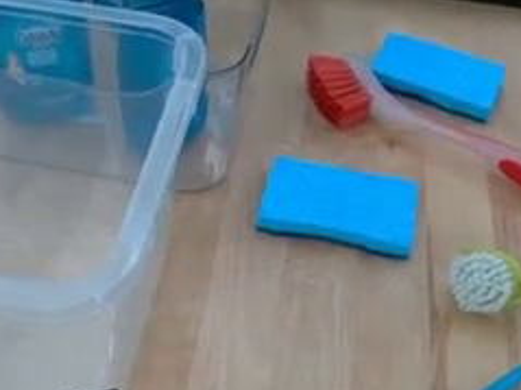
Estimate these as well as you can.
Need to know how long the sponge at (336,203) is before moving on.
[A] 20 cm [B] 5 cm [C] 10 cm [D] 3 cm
[C]

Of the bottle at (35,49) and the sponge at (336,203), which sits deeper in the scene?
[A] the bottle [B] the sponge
[B]

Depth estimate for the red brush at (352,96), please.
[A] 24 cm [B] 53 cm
[B]

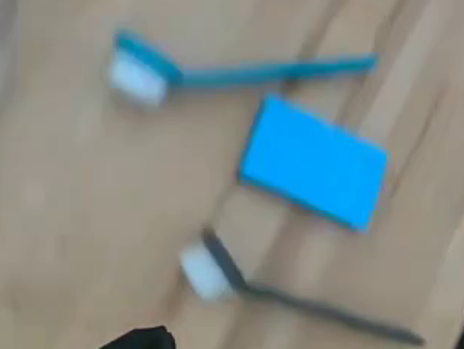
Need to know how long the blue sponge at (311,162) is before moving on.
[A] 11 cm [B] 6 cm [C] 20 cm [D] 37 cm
[A]

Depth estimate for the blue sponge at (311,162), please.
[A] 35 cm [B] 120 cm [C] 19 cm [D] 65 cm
[A]

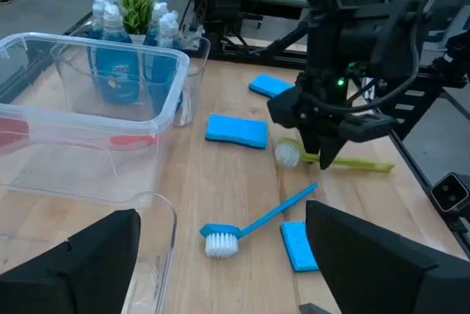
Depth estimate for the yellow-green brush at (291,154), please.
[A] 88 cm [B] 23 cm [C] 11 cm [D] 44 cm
[D]

